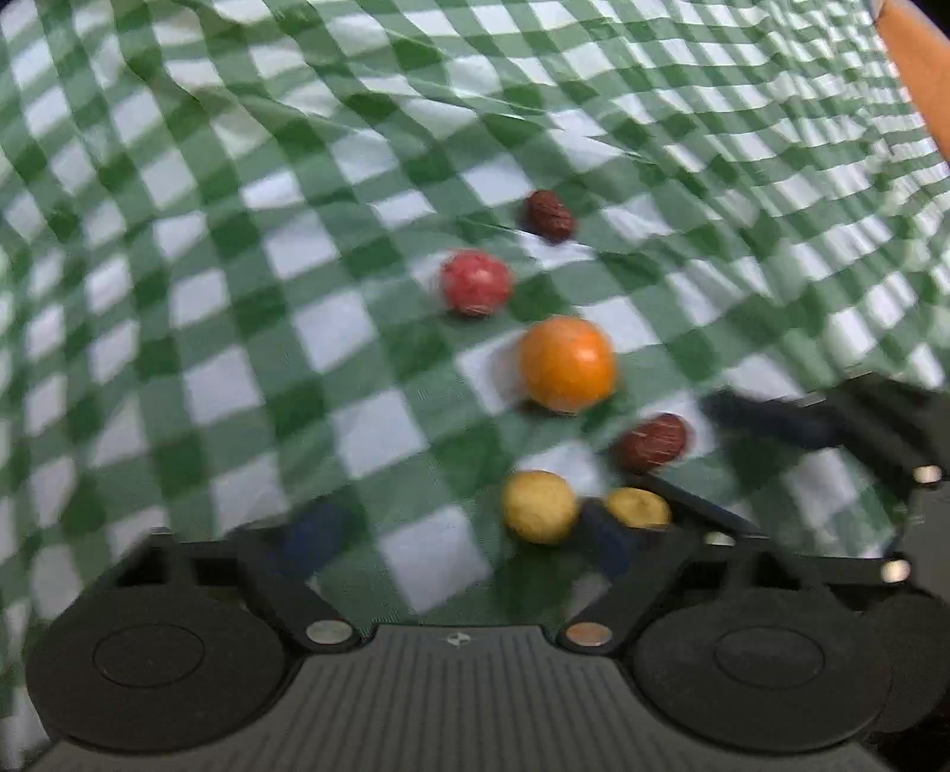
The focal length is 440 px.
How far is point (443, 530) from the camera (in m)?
0.156
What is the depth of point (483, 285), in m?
0.184
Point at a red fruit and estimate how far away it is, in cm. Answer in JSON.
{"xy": [476, 282], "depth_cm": 18.4}
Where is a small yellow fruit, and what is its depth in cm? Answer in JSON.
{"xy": [539, 502], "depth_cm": 14.4}
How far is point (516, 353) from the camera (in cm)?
17.6
